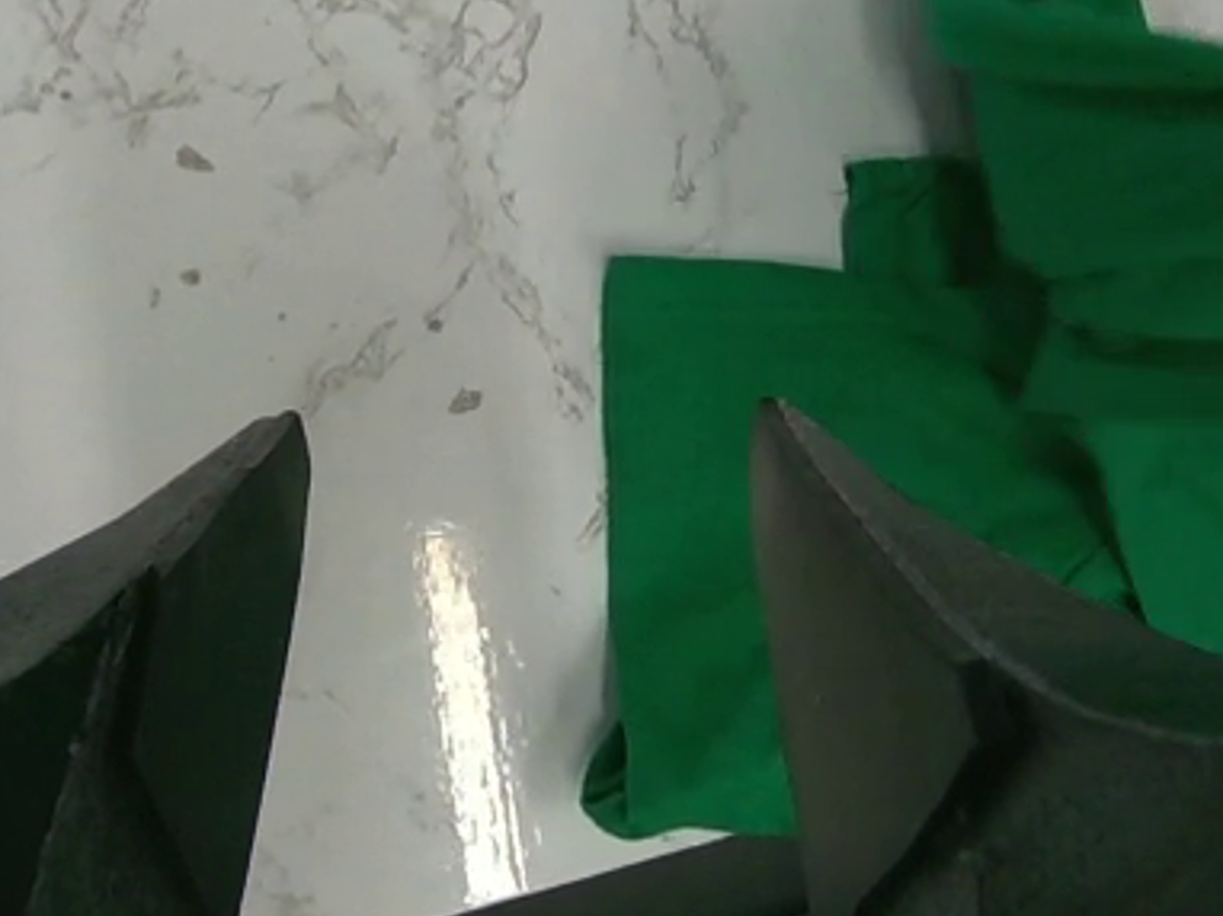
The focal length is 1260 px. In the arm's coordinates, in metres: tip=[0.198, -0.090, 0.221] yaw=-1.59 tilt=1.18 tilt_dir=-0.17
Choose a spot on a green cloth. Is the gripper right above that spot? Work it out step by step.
Green cloth: pixel (1154, 344)
Where the gripper would land: (261, 549)
Offset right in the picture ≈ 0.234 m
Offset up in the picture ≈ 0.057 m
Picture right, in the arm's axes = (cos(yaw), sin(yaw)) = (cos(-1.59), sin(-1.59)) = (-0.019, -1.000)
Picture up, in the arm's axes = (-sin(yaw), cos(yaw)) = (1.000, -0.019)
Move = offset right * picture right + offset up * picture up = 0.234 * (-0.019, -1.000) + 0.057 * (1.000, -0.019) = (0.053, -0.235) m
New position = tip + move = (0.198, -0.090) + (0.053, -0.235) = (0.251, -0.325) m
Distance to move = sqrt(0.053^2 + (-0.235)^2) = 0.241 m
Lined up (within 0.02 m)? 0.241 >= 0.02, so no
